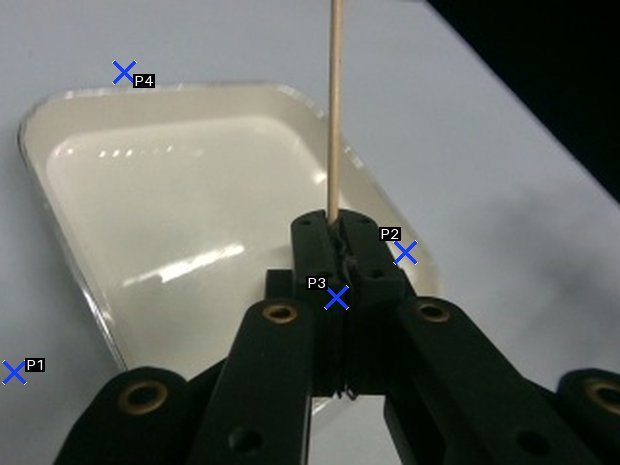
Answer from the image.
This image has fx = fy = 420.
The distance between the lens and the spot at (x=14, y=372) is 12.0 centimetres.
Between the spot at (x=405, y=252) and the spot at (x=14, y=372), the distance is 16.8 centimetres.
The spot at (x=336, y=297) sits 7.8 centimetres from the camera.
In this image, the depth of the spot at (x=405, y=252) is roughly 21.4 centimetres.
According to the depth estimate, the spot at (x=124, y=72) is 20.8 centimetres from the camera.
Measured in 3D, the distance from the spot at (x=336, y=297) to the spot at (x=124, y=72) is 18.8 centimetres.
